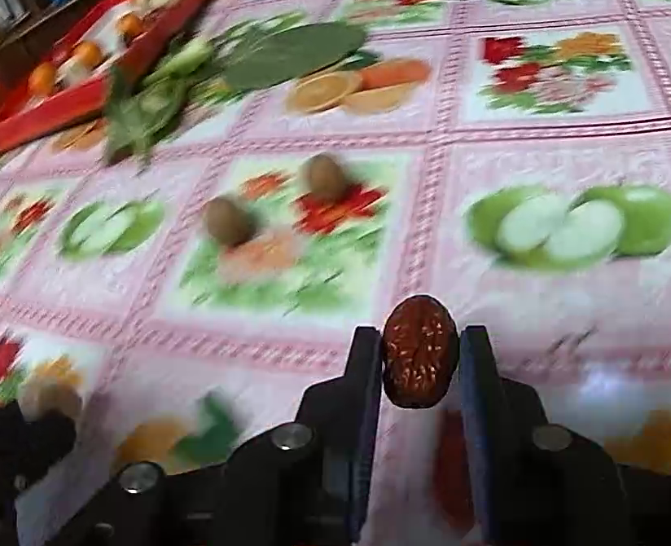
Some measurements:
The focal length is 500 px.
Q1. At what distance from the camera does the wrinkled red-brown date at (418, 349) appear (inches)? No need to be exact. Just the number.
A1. 4

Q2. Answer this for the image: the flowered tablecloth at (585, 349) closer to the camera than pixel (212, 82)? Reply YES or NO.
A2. YES

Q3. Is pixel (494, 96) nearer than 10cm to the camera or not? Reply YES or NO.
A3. NO

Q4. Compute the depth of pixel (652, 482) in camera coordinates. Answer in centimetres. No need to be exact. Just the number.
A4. 6

